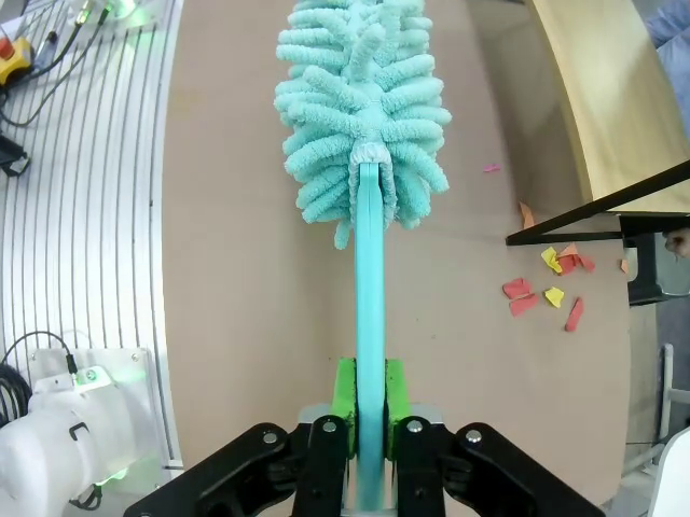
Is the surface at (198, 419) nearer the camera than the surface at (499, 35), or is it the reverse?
The surface at (198, 419)
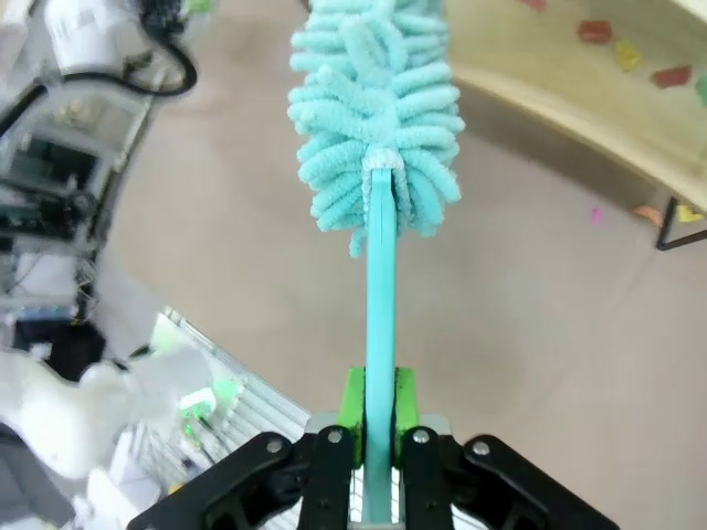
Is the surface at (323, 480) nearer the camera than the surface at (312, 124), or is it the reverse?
The surface at (323, 480)
